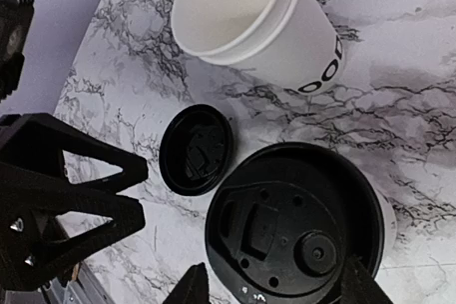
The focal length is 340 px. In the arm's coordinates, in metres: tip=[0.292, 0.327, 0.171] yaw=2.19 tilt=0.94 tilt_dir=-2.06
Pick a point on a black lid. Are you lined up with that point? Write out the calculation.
Black lid: at (196, 148)
Where the gripper would land, going straight down: (328, 265)
Gap right in the image ≈ -0.182 m
Gap up in the image ≈ 0.094 m
Image right, in the arm's axes = (cos(yaw), sin(yaw)) = (cos(2.19), sin(2.19)) = (-0.580, 0.814)
Image up, in the arm's axes = (-sin(yaw), cos(yaw)) = (-0.814, -0.580)
Move = gap right × image right + gap up × image up = -0.182 × (-0.580, 0.814) + 0.094 × (-0.814, -0.580) = (0.029, -0.203) m
Target = tip + move = (0.292, 0.327) + (0.029, -0.203) = (0.321, 0.124) m
Distance to move = √(0.029² + (-0.203)²) = 0.205 m
Lined up (within 0.02 m)? 0.205 ≥ 0.02, so no
